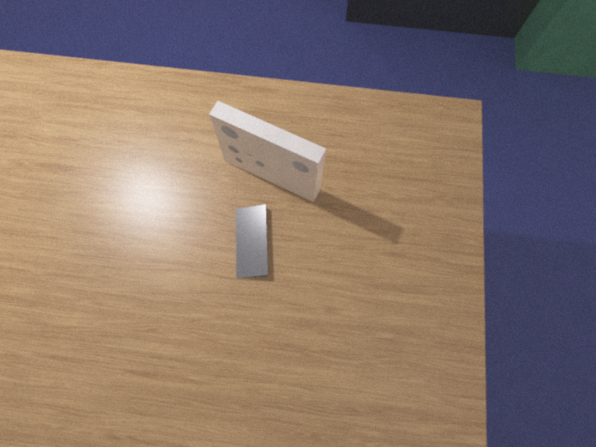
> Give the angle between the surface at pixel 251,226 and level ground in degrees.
16
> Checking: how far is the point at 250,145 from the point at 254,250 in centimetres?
19.5
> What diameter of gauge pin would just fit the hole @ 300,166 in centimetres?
3.3
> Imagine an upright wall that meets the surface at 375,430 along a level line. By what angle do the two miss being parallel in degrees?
90
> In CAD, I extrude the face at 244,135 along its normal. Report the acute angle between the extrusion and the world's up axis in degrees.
90
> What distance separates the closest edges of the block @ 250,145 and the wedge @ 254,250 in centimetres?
5.2
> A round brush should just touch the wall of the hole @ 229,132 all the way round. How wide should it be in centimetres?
3.5
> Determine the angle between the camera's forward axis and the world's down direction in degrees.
18
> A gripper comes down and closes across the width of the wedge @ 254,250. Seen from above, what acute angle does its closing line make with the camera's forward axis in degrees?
87
